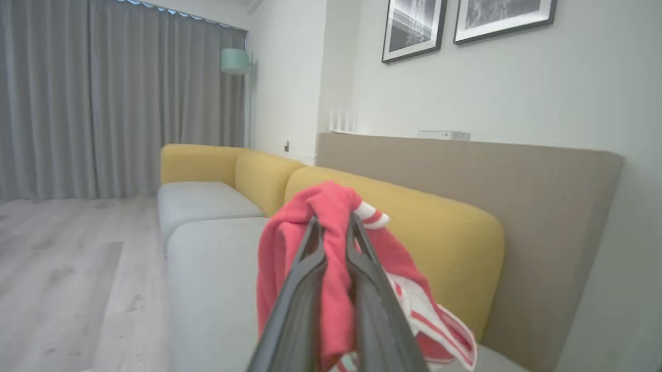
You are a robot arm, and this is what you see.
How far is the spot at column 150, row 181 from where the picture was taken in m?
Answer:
Around 3.07 m.
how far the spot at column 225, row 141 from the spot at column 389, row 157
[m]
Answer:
Roughly 2.73 m.
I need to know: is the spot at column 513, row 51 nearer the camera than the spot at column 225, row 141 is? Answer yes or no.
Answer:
Yes
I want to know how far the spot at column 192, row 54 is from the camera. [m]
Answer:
Around 3.13 m.
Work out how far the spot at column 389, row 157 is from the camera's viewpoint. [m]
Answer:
Depth: 1.31 m.
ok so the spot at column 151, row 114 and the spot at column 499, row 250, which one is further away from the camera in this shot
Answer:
The spot at column 151, row 114 is further away.
